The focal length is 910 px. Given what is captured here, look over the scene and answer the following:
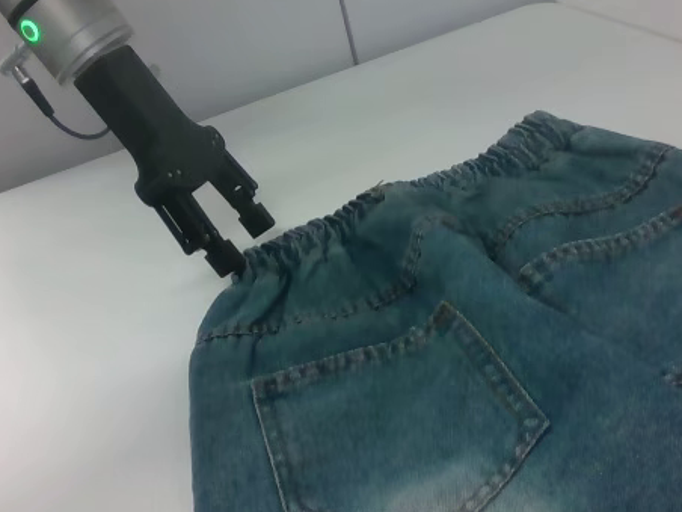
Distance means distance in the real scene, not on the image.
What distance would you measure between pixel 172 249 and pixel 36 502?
23.2cm

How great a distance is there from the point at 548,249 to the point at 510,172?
0.09 metres

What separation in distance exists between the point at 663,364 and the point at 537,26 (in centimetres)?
49.9

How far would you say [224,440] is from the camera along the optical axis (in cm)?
44.1

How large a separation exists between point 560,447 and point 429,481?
56 millimetres

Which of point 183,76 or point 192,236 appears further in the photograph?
point 183,76

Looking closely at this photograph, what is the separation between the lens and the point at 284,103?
833 mm

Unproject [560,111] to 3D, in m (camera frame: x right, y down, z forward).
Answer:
(0.159, -0.105, 0.673)

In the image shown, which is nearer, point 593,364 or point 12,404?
point 593,364

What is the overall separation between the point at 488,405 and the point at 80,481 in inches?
7.89

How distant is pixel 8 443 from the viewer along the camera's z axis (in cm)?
48.8

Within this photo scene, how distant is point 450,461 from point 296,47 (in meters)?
0.55

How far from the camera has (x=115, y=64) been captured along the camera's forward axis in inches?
19.14

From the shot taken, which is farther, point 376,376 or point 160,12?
point 160,12

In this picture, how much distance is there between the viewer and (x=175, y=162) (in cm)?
50.7

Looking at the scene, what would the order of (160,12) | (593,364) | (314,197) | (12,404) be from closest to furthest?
(593,364) → (12,404) → (314,197) → (160,12)

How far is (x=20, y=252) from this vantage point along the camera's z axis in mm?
694

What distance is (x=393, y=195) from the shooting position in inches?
21.62

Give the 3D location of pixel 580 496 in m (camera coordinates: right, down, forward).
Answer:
(0.093, 0.093, 0.365)

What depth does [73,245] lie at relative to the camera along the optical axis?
684 mm

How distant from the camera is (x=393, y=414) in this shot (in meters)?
0.43

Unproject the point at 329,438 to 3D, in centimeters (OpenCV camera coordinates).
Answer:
(-0.5, 8.5, 42.8)

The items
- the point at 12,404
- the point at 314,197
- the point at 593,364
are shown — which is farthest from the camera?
the point at 314,197
